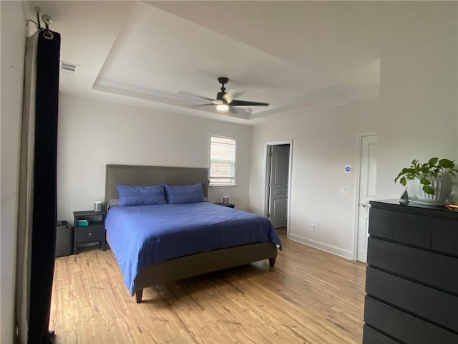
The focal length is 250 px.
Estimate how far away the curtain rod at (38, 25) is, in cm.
179.7
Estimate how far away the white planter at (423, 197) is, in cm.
164.1
